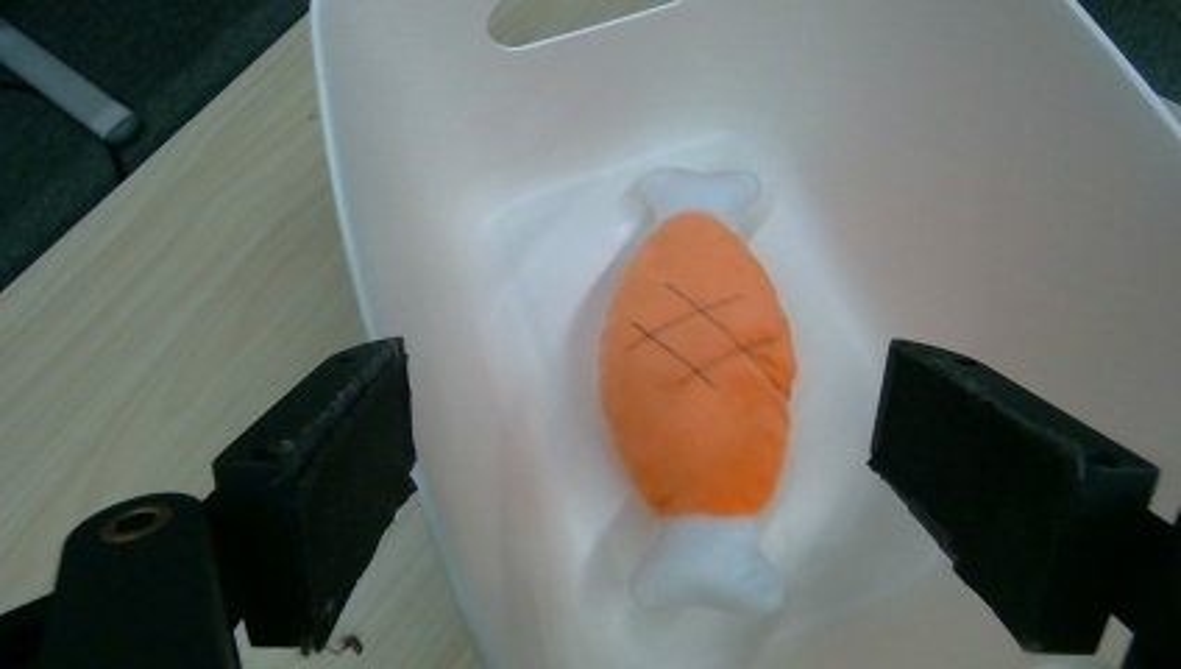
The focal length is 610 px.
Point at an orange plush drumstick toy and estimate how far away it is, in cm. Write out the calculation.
Pixel: (694, 344)
Edge pixels: (603, 390), (789, 390)
Size in the image = 789 - 603 = 186 px
True size ≈ 6.9 cm
Distance from the camera = focal length · true size / size in the image = 610 · 6.9 / 186 = 22.6 cm
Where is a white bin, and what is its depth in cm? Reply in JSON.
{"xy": [953, 132], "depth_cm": 21.3}
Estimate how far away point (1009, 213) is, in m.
0.202
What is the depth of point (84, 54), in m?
1.242
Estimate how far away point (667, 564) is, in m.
0.202
